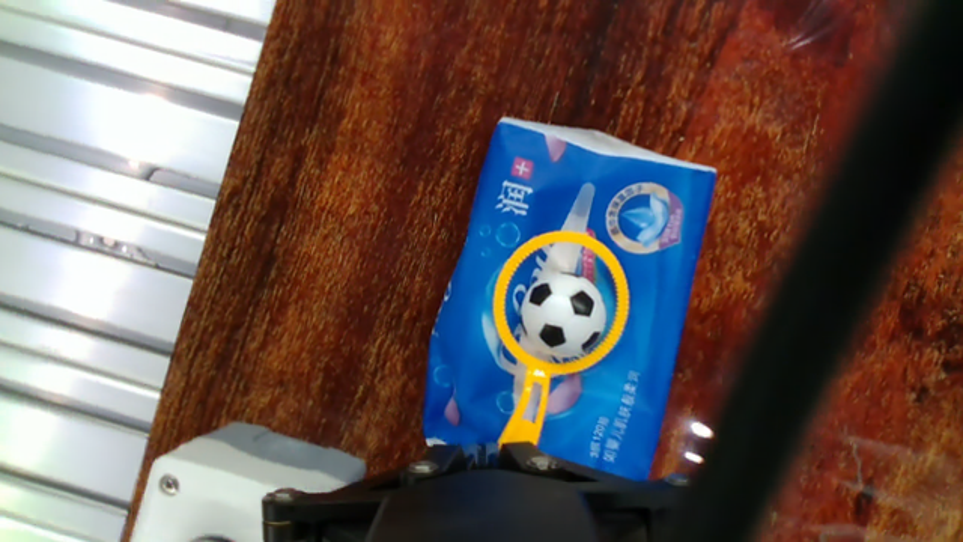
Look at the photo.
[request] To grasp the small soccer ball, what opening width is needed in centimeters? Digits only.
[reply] 3.4
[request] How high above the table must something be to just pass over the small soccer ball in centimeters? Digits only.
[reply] 5.7
